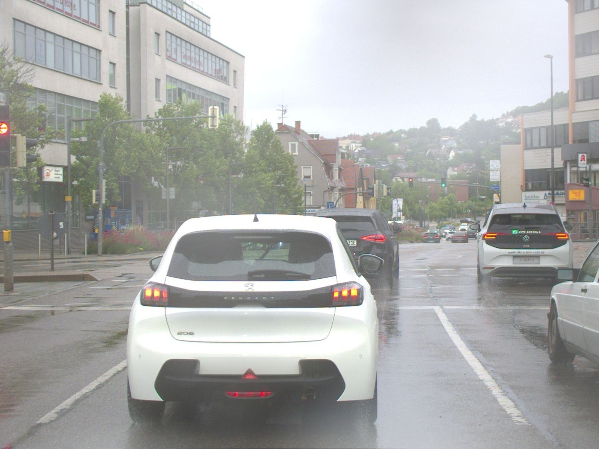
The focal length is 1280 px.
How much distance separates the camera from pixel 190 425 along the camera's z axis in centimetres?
787

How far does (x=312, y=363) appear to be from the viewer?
7908 mm

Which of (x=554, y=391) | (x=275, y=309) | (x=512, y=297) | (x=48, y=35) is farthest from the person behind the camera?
(x=48, y=35)

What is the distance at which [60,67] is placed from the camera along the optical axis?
75544mm

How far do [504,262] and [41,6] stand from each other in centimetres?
5415

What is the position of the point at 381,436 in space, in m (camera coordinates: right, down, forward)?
(0.55, 1.40, 8.55)

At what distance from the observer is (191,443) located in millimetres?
7926

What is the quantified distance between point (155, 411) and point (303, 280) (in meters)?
1.22

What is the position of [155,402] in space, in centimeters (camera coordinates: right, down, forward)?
(-90, 111, 803)

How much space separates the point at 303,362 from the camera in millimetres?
7903

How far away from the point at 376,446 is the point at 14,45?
63.6m

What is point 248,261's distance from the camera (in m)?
8.04

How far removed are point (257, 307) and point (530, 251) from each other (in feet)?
51.5

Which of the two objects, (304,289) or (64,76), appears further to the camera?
(64,76)

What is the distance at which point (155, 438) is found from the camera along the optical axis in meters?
8.07

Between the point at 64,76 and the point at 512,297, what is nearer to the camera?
the point at 512,297

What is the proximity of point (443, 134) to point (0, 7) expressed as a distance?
61.1m

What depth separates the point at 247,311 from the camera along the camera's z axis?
799 cm

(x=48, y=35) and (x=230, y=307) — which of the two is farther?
(x=48, y=35)

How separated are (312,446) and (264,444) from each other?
33 cm

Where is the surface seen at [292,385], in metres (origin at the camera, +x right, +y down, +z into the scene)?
(-0.05, 0.99, 7.95)

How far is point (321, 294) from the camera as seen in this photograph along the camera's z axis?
8.07 metres

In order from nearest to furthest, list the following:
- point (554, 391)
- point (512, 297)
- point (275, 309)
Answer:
point (275, 309)
point (554, 391)
point (512, 297)
